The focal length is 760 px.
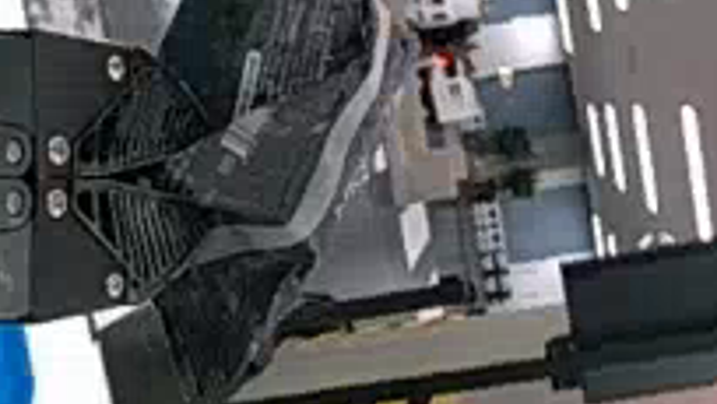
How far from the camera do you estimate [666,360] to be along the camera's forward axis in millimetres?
1639

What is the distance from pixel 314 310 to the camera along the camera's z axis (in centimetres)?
246.0

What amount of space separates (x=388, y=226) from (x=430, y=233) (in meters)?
3.109

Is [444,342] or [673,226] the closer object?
[444,342]

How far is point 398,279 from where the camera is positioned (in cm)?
644.3

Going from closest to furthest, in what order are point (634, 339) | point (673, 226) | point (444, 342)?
point (634, 339)
point (444, 342)
point (673, 226)

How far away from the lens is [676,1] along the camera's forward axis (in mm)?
6064

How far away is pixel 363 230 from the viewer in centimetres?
530.4

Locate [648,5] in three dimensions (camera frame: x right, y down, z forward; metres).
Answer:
(2.818, -1.916, 7.055)

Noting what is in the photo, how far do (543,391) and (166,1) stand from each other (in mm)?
1834

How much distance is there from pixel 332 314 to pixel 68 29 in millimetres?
1122

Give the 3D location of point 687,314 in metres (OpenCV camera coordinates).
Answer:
(0.717, 0.247, 1.596)

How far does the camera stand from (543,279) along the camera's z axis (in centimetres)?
1201.6

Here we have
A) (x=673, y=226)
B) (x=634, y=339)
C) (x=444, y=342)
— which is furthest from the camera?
(x=673, y=226)

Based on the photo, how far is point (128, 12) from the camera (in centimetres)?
242.1

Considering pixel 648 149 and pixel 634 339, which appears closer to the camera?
pixel 634 339

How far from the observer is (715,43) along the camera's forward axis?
517.7cm

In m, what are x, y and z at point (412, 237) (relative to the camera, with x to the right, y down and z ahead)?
(0.554, 0.342, 7.492)

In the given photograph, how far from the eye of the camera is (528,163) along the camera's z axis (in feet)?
40.147

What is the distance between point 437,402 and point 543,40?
34.211ft

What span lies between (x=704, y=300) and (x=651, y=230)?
22.926ft

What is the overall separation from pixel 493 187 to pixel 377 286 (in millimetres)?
7262
